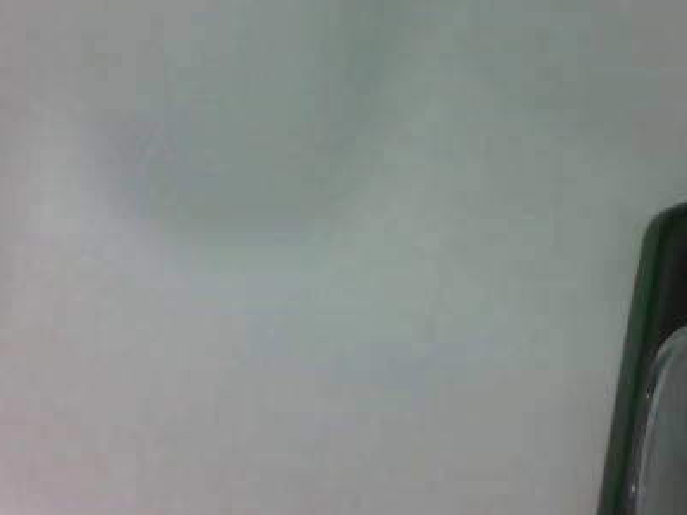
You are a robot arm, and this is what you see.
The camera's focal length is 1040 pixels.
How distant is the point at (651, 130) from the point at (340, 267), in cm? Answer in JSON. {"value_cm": 8.1}
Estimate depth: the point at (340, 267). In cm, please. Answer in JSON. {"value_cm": 24.4}
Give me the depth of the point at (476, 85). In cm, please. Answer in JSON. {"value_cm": 24.4}
